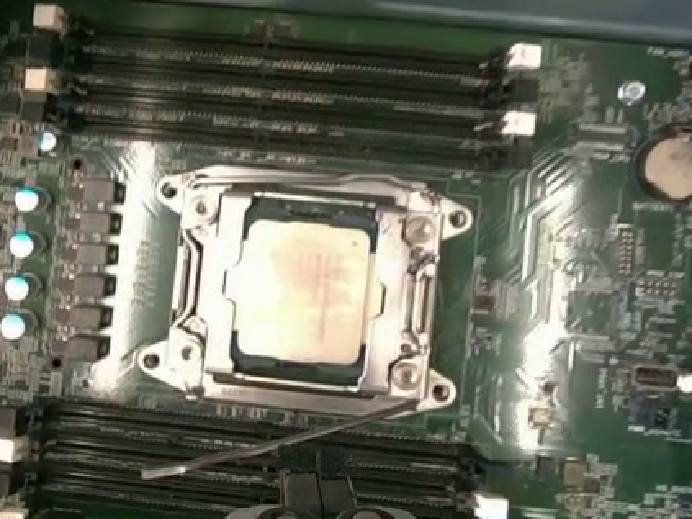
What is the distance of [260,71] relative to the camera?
209 mm

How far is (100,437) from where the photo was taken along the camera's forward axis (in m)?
0.21

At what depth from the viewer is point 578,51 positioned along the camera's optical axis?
0.22 metres

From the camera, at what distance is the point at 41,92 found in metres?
0.19

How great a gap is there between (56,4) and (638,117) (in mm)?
199

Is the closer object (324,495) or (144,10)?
(324,495)

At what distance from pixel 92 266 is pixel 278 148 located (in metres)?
0.07

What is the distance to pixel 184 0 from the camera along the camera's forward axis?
21.1 centimetres

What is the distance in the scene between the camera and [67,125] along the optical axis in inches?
7.81

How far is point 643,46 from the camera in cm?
22.0

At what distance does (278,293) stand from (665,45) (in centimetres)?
15.1

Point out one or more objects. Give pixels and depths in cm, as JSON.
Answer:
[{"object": "cpu", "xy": [305, 287], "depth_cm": 20.6}, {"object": "green motherboard", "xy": [571, 367], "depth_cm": 22.1}, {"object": "thin metal lever", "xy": [296, 437], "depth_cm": 21.3}, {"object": "metal-framed socket", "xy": [184, 318], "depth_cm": 20.8}]

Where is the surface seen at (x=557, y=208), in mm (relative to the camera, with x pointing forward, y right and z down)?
(219, 68, -17)

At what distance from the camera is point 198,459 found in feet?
0.69

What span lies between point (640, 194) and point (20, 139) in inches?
8.15

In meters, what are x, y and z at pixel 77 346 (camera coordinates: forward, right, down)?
(0.205, -0.088, 0.029)
